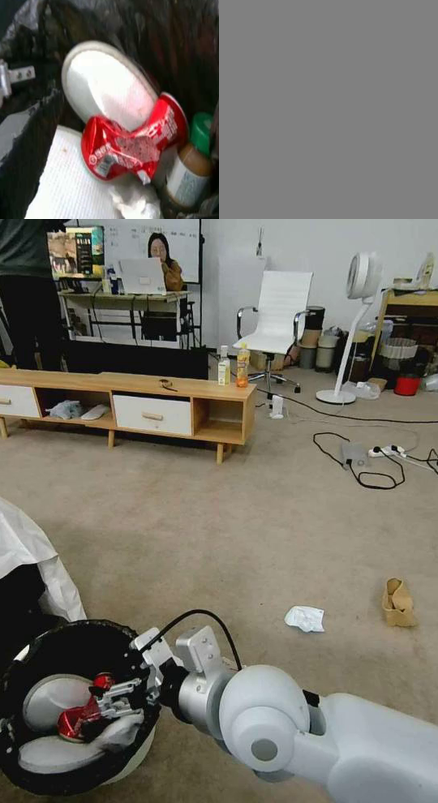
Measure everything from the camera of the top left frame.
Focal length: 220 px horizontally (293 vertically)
> From the camera's point of view, is the crushed red can located at (130,142) more than 12cm away? (yes/no)
Yes
> camera to the surface at (152,121) distance pls
No need to be exact.
27cm
> Can you measure the crushed red can located at (130,142) to the surface at (152,121)? No need to be exact.
3cm
